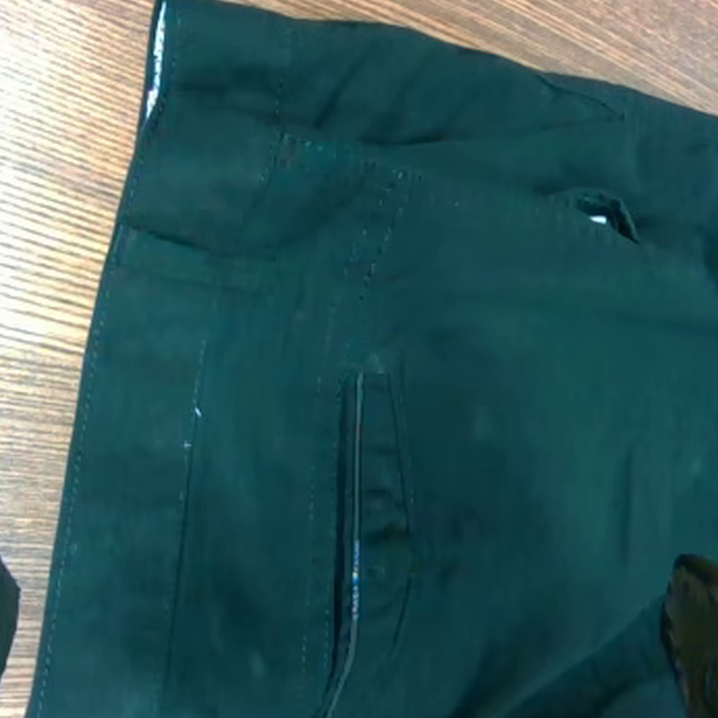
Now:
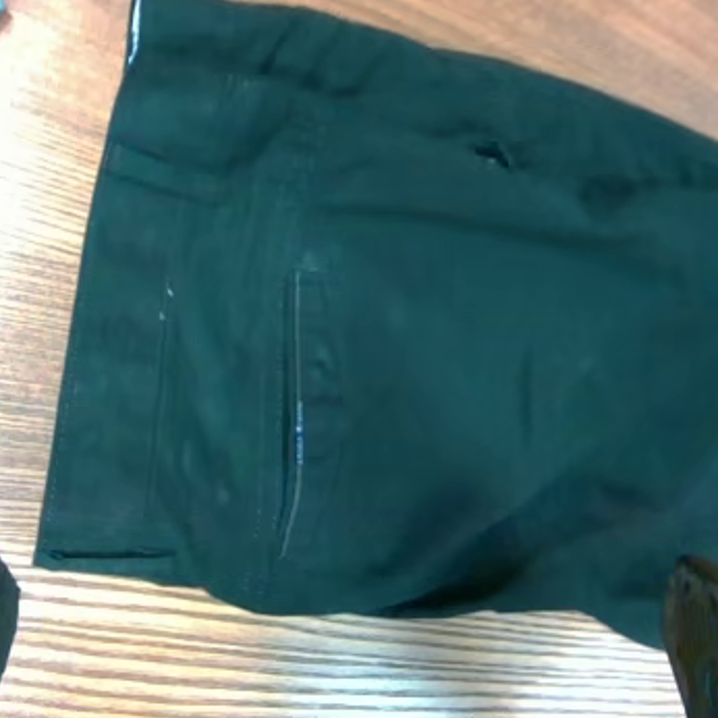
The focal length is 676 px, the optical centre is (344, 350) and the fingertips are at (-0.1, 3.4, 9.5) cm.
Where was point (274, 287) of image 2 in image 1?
[330, 396]
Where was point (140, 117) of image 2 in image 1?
[163, 190]
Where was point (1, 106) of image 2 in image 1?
out of view
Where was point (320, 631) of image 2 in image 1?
out of view
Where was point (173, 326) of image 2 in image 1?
[201, 454]
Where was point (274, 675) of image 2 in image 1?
out of view
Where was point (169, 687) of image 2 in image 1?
out of view
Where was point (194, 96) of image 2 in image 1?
[236, 161]
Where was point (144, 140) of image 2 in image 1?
[168, 220]
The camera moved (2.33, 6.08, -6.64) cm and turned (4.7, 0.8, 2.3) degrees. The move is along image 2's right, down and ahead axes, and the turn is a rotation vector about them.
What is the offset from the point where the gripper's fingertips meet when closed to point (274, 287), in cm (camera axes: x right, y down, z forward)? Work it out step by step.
Match in image 1: (330, 396)
Lens distortion: small
With the camera's turn undone = (330, 396) rotated by (-4.7, -0.8, -2.3) degrees = (323, 453)
Parallax in y = 453 - 287 = 166 px
Pixels from centre = 453 - 350 = 103 px
Depth = (focal length * move down - pixels from centre * move ahead) / parallax = (676 * 6.08 - 103 * (-6.64)) / 166 = (4110.08 - (-683.92)) / 166 = 4794 / 166 = 28.9 cm
Right of the camera = (x - centre x) * depth / focal length = (274 - 344) * 28.9 / 676 = -3.0 cm
Down from the camera = (y - centre y) * depth / focal length = (287 - 350) * 28.9 / 676 = -2.7 cm
Offset = (right, down, depth) - fingertips = (-3.0, -2.7, 28.9) - (-0.1, 3.4, 9.5) = (-2.9, -6.1, 19.4) cm
Between the fingers? no
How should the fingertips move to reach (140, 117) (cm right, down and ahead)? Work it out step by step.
Match in image 1: (163, 190)
Lens distortion: small
With the camera's turn undone = (163, 190) rotated by (-4.7, -0.8, -2.3) degrees = (151, 254)
Parallax in y = 254 - 117 = 137 px
Pixels from centre = 254 - 350 = -96 px
Depth = (focal length * move down - pixels from centre * move ahead) / parallax = (676 * 6.08 - (-96) * (-6.64)) / 137 = (4110.08 - 637.44) / 137 = 3472.64 / 137 = 25.3 cm
Right of the camera = (x - centre x) * depth / focal length = (140 - 344) * 25.3 / 676 = -7.6 cm
Down from the camera = (y - centre y) * depth / focal length = (117 - 350) * 25.3 / 676 = -8.7 cm
Offset = (right, down, depth) - fingertips = (-7.6, -8.7, 25.3) - (-0.1, 3.4, 9.5) = (-7.5, -12.1, 15.8) cm
Between the fingers? no
